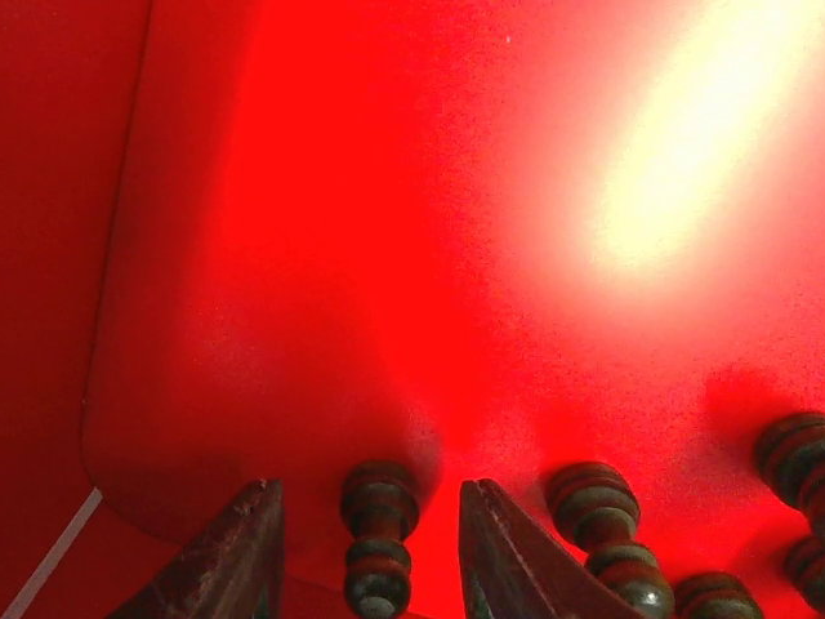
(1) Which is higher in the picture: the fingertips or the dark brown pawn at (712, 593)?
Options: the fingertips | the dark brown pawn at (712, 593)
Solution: the fingertips
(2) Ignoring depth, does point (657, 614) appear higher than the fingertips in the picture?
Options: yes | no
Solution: no
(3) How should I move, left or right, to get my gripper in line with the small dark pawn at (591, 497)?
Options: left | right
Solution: right
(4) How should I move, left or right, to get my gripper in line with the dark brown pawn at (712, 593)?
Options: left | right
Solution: right
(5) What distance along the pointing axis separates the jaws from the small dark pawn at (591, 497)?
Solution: 0.6 cm
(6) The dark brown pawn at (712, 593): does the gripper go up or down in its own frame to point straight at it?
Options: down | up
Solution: down
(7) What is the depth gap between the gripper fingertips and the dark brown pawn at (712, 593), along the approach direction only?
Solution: 0.6 cm
